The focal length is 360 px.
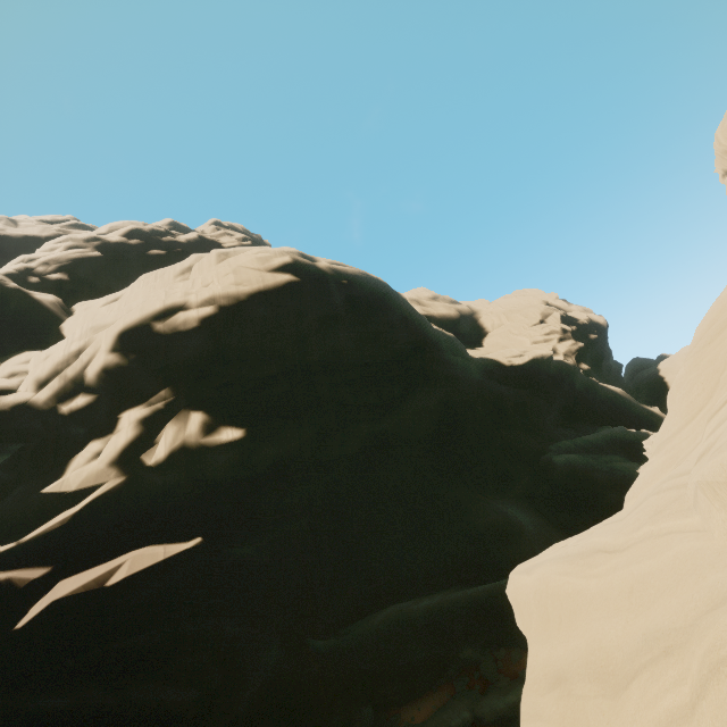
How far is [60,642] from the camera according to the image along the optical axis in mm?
15969

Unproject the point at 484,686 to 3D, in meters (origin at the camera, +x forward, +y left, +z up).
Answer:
(20.19, -6.72, -17.95)

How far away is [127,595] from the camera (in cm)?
1778

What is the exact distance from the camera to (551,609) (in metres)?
7.75

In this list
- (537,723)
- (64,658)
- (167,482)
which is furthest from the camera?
(167,482)

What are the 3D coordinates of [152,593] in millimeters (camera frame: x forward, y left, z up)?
(18719, 10851, -11845)

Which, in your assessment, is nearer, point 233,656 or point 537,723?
point 537,723

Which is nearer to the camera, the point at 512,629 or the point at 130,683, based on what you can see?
the point at 130,683

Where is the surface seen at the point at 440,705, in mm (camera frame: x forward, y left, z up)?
(19672, -4150, -18535)

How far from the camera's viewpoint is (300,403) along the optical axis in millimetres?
26062

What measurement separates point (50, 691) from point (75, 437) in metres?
13.7

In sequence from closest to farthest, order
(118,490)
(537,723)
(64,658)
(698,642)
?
(698,642) < (537,723) < (64,658) < (118,490)

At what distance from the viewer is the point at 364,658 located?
67.5 feet

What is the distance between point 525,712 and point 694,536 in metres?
3.97

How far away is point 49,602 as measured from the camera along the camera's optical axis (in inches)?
628

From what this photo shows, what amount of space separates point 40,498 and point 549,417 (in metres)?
47.1

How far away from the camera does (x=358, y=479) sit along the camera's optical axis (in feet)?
83.2

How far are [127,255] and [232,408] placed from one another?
3426 centimetres

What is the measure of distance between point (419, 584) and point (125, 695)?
14650 mm

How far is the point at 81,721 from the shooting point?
46.6 feet

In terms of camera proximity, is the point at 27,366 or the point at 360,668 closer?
the point at 360,668

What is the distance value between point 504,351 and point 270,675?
40635 mm

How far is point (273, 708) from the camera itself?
17.3 metres
